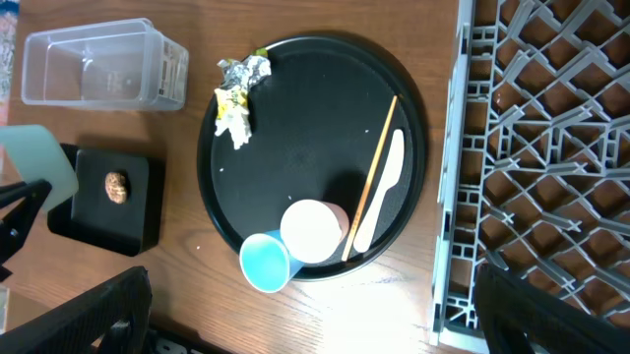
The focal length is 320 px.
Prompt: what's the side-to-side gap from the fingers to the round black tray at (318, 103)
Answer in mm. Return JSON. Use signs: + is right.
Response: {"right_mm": 7}

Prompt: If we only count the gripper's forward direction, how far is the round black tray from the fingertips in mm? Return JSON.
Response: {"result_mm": 407}

